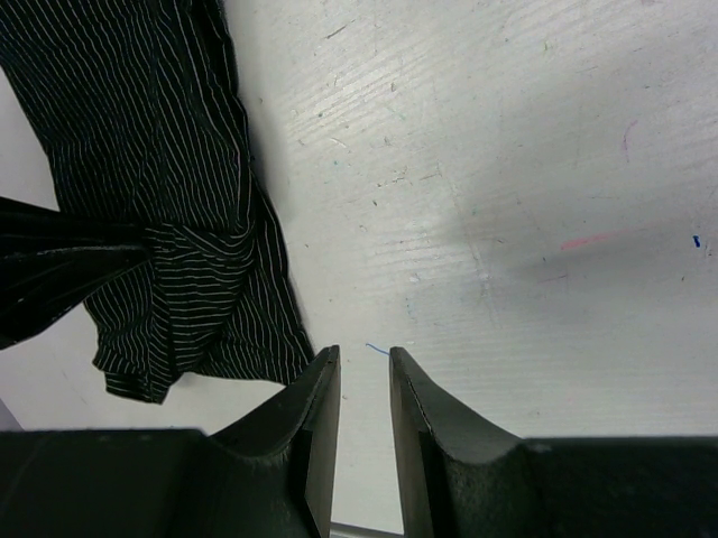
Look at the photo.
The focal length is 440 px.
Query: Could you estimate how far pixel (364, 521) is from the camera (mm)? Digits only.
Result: 303
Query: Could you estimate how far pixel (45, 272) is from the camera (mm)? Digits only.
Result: 213
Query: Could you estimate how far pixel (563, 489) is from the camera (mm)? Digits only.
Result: 32
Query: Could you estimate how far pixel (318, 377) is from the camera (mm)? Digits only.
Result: 115
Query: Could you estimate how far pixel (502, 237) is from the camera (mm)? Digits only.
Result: 166
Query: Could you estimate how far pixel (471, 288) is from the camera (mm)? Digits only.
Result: 182
